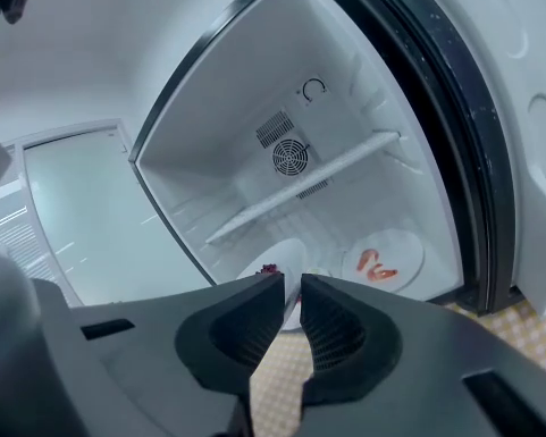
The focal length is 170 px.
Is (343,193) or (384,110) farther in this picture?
(343,193)

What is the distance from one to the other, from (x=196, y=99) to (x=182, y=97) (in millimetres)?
26

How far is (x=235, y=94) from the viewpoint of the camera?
24.2cm

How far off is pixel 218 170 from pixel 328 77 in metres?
0.339

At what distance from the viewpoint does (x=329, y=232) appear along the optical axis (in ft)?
1.380

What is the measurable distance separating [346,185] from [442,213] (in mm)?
231

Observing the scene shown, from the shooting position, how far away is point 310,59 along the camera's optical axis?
224 mm

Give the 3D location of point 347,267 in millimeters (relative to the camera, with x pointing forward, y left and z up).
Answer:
(322, -147, -101)

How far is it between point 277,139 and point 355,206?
0.238m

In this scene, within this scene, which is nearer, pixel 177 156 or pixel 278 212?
pixel 177 156

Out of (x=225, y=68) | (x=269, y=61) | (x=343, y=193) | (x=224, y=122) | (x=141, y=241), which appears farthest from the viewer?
(x=141, y=241)

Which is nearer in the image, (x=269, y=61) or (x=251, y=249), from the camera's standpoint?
(x=269, y=61)

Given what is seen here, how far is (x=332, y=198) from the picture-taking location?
1.244 feet

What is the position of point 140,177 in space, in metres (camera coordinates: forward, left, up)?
(0.286, 0.259, 0.070)

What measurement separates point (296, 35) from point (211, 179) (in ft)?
1.128

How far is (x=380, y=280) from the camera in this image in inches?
9.65

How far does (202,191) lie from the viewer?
372 mm

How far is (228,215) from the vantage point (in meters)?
0.408

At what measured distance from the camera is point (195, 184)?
14.31 inches

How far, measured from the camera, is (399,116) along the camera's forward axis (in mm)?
116

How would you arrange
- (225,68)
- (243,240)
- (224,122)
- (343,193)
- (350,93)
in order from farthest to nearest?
(243,240) > (343,193) > (224,122) > (350,93) > (225,68)

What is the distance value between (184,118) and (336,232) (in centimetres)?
40.2

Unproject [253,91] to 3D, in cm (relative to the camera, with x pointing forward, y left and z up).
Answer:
(25.8, 4.0, 22.7)
